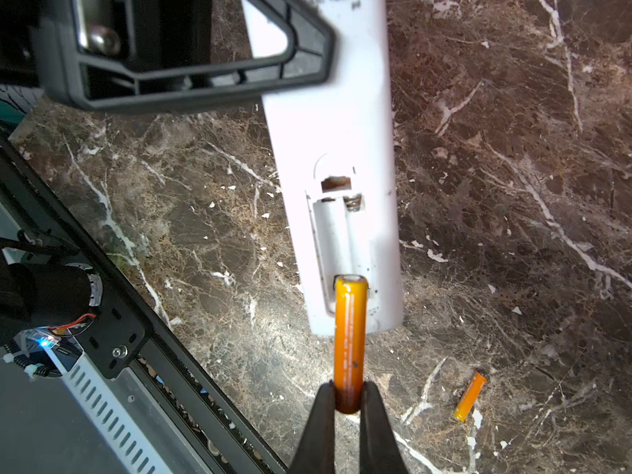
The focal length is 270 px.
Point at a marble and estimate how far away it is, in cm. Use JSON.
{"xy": [544, 205], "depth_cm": 25.7}
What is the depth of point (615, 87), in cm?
25.9
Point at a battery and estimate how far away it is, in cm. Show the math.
Pixel: (350, 336)
Edge pixels: (350, 414), (351, 274)
Size in the image = sqrt((351 - 350)^2 + (414 - 274)^2) = 140 px
Physical size ≈ 4.3 cm
Distance = focal length * physical size / size in the image = 270 * 4.3 / 140 = 8.3 cm
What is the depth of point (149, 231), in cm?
32.3
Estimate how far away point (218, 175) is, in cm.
31.7
